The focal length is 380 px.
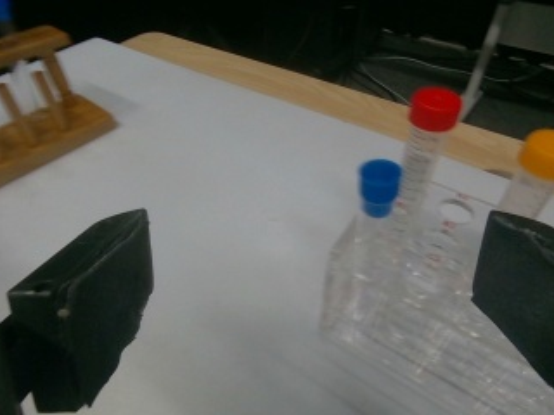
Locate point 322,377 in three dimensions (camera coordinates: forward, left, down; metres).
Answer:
(0.203, -0.025, 0.092)

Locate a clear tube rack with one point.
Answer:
(418, 319)

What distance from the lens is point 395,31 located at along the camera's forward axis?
2005 mm

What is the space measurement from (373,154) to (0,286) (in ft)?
0.988

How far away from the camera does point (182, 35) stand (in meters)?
1.481

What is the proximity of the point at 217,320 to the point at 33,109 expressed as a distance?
315 millimetres

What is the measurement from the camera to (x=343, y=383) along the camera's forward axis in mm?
201

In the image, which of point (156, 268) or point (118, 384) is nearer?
point (118, 384)

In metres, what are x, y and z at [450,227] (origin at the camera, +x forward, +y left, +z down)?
(0.186, -0.086, 0.010)

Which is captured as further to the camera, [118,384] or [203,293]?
[203,293]

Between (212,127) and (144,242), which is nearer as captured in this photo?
(144,242)

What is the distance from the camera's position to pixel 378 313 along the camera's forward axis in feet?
0.650

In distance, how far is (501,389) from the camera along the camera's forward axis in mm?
192

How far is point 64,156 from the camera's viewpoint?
0.343m

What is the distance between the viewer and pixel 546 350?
2.90 inches

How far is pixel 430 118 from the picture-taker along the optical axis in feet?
0.522

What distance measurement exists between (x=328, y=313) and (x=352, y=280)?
0.044 m

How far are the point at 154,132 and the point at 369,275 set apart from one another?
27.7 centimetres
